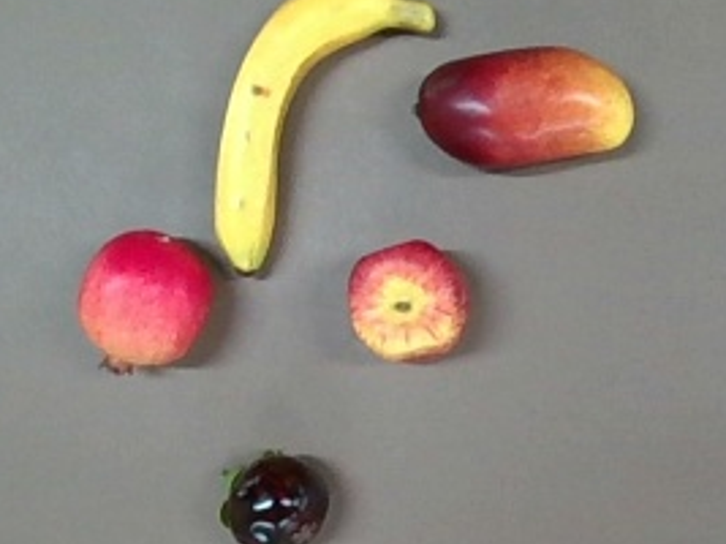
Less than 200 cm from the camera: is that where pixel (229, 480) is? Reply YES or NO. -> YES.
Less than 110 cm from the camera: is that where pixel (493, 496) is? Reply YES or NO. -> YES.
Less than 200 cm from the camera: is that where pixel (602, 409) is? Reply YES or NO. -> YES.
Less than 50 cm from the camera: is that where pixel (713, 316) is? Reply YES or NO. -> NO.
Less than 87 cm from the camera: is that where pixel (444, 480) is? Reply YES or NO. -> YES.
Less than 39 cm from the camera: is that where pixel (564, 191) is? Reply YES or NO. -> NO.
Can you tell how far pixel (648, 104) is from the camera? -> Roughly 63.1 cm.
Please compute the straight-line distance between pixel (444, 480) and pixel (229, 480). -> I'd say 13.6 cm.
